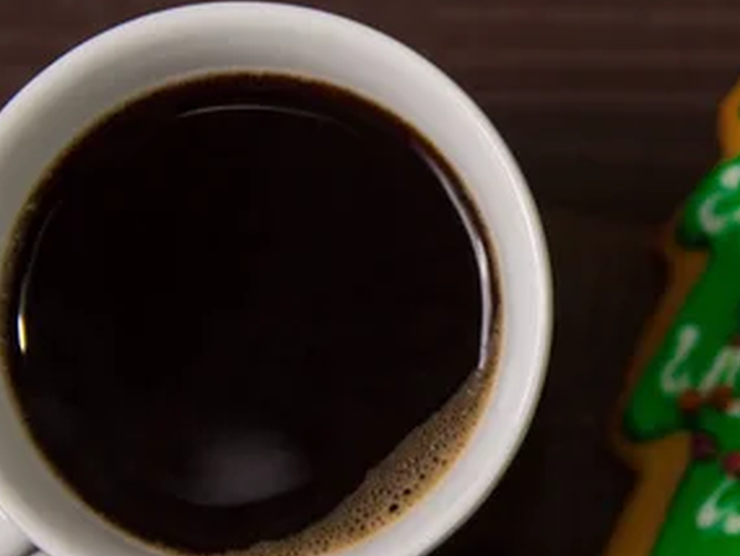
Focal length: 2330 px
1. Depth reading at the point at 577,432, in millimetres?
Roughly 367 mm from the viewpoint.
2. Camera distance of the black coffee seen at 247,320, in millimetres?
331 mm.
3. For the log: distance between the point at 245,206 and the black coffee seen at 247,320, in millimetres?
Around 16 mm, point to point.
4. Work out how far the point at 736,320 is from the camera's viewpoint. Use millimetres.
That's 356 mm.
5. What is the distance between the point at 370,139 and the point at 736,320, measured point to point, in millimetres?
approx 65 mm
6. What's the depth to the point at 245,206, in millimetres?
333 mm or so.
